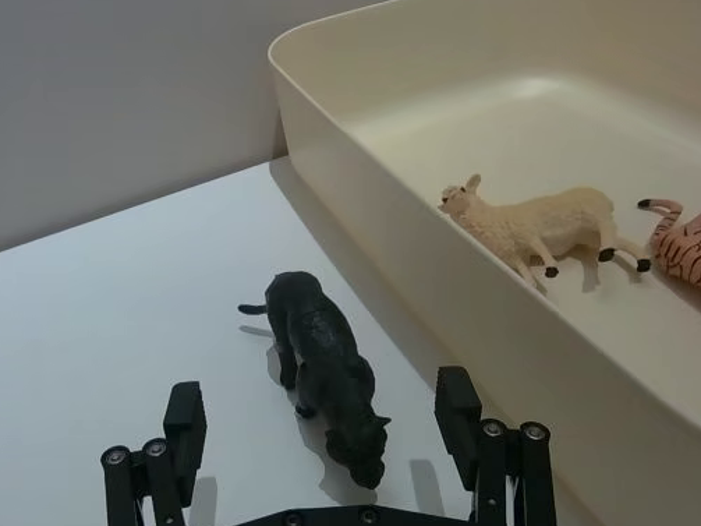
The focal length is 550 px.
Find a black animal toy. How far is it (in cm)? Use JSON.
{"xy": [324, 356], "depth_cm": 18.7}
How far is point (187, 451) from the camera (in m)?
0.157
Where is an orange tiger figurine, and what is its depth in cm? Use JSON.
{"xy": [698, 242], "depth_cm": 23.7}
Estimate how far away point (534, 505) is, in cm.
13.8
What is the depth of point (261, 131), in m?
0.370
